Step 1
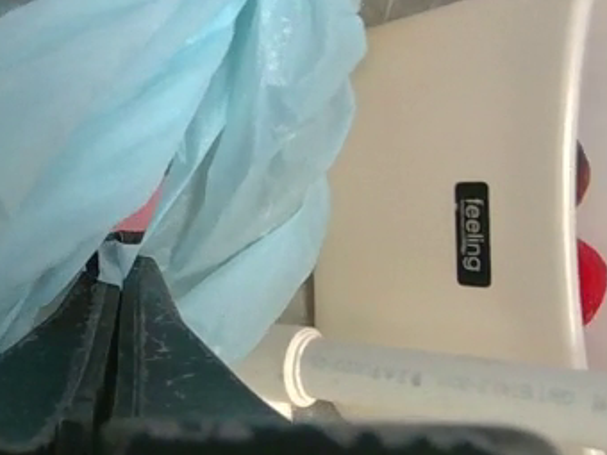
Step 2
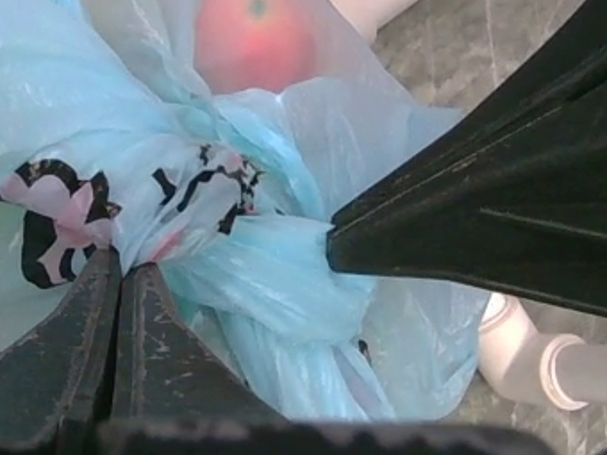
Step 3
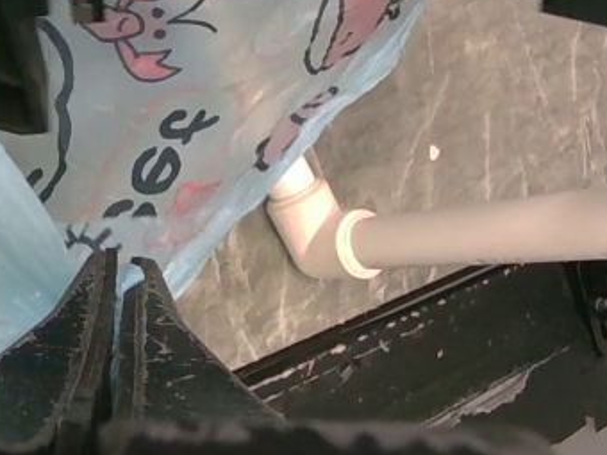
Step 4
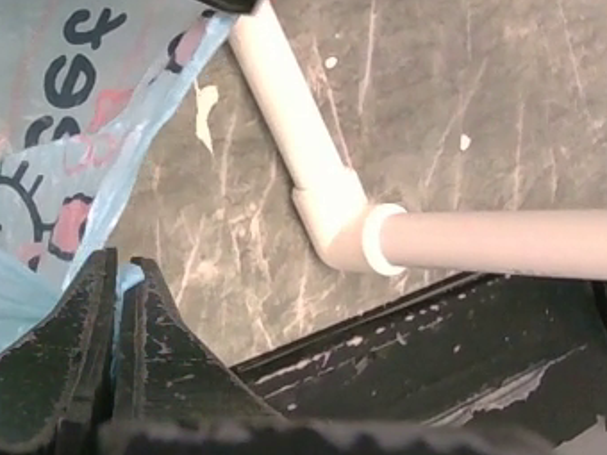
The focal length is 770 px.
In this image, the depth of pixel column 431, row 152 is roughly 46 centimetres.
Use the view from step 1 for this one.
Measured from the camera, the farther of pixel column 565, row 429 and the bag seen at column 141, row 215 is pixel column 565, row 429.
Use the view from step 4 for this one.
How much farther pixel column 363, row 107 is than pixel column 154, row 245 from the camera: 8 centimetres.
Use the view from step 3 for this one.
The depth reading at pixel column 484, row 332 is 50 centimetres.
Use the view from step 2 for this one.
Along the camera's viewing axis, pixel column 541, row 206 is 18 centimetres out.
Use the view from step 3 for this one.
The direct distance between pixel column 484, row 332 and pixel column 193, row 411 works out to 44 centimetres.
